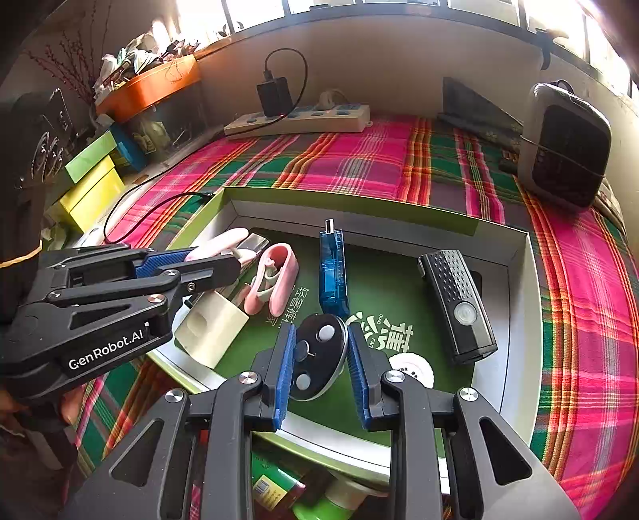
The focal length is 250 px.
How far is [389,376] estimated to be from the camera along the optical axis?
7.6 cm

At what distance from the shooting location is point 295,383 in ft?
0.35

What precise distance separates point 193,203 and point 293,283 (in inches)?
7.48

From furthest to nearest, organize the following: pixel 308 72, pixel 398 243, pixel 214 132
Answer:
pixel 214 132 → pixel 308 72 → pixel 398 243

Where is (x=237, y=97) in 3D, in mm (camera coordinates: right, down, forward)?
(-181, -383, 432)

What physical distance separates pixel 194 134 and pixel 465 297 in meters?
0.62

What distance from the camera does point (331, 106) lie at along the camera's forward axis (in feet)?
1.09

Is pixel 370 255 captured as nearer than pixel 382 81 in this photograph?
Yes

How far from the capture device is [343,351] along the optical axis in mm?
106

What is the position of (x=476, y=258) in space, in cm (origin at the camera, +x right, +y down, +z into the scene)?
(11.1, -0.8, 14.6)

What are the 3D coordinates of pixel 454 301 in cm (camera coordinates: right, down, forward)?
(7.0, 1.6, 11.2)

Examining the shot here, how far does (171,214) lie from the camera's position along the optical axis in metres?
0.26

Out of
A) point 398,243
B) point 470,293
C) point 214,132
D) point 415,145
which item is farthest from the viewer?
point 214,132

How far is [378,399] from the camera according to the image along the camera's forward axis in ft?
0.23

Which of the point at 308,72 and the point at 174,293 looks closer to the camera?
the point at 174,293

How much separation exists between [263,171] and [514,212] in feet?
0.91

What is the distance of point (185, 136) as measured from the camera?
453mm

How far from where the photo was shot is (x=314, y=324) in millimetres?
122

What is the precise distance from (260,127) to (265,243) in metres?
0.28

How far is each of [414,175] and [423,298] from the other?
0.474ft

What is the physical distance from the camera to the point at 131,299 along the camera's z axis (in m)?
0.07

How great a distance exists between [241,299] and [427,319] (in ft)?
0.38

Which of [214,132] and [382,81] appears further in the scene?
[214,132]
